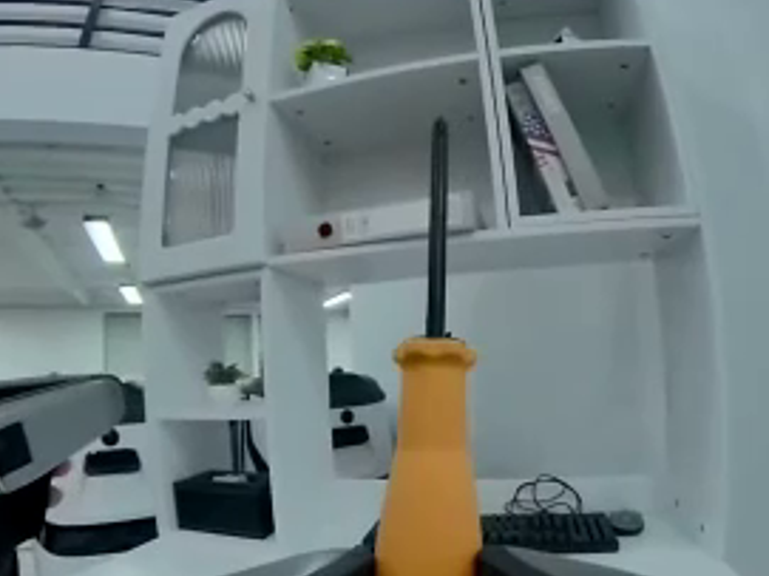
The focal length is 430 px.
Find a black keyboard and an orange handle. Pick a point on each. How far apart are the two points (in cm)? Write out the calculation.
Black keyboard: pixel (503, 532), depth ≈ 72.2 cm
Orange handle: pixel (427, 551), depth ≈ 9.9 cm
Difference in the image plane ≈ 32.2 cm
Depth difference = 72.2 − 9.9 = 62.3 cm
Distance = √(difference in the image plane² + depth difference²) = √(32.2² + 62.3²) = 70.1 cm
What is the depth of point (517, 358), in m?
1.277
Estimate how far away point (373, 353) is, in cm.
208.7
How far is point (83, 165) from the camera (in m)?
2.605
